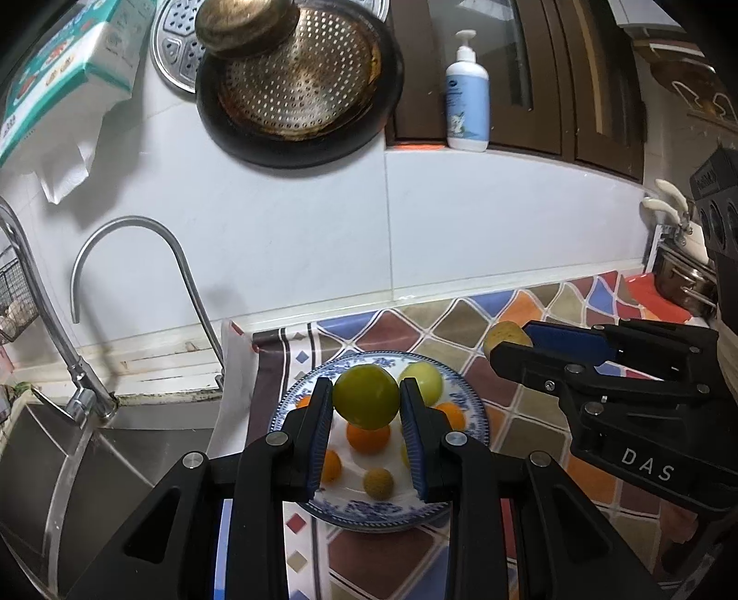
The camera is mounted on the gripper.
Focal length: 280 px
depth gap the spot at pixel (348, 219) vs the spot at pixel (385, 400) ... 0.216 m
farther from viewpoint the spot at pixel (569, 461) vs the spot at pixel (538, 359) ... the spot at pixel (569, 461)
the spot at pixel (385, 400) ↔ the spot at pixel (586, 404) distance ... 0.077 m
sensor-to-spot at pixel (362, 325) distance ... 0.367 m
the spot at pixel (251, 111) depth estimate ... 0.205 m
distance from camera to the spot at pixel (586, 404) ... 0.071 m
